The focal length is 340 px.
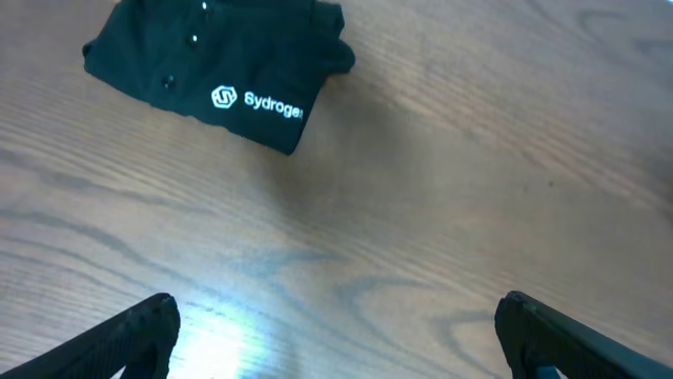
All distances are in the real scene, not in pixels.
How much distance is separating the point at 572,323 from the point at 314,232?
0.295 metres

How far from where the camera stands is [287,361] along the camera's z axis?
0.329 m

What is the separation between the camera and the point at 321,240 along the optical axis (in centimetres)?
35.6

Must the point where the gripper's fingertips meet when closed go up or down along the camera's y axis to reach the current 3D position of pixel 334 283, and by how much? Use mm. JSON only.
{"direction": "down", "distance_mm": 63}

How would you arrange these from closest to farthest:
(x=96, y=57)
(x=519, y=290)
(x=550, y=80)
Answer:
(x=96, y=57)
(x=519, y=290)
(x=550, y=80)

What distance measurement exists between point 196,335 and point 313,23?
336 mm

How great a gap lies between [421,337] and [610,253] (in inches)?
10.64

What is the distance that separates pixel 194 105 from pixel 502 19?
0.411 meters

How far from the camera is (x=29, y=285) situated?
0.986 feet

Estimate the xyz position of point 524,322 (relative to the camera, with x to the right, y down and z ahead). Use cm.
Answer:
(4.5, 3.2, 8.3)

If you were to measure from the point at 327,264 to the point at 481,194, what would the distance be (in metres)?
0.199

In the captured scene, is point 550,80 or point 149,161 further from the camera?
point 550,80

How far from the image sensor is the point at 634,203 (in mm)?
441

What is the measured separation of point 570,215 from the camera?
419 millimetres

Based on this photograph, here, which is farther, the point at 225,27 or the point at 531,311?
the point at 225,27

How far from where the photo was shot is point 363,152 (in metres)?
0.383

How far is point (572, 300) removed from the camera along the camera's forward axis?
39.8 cm

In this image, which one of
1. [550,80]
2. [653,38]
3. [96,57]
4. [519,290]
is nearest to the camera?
[96,57]

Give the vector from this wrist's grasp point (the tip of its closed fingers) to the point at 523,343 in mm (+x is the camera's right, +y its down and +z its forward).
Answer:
(46, 4, -12)

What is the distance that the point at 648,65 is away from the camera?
490 mm

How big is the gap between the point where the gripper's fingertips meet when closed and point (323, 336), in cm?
26.9

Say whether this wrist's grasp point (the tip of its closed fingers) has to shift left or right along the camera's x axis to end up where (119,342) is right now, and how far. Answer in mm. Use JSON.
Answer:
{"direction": "left", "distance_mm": 45}

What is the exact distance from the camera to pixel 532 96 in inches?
17.43

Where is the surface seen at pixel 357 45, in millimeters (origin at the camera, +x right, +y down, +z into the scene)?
(22, -172, 408)

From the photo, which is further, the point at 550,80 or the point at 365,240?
the point at 550,80

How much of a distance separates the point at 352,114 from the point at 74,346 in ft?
1.158

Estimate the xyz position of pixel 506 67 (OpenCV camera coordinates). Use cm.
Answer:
(21.9, -15.9, 44.3)
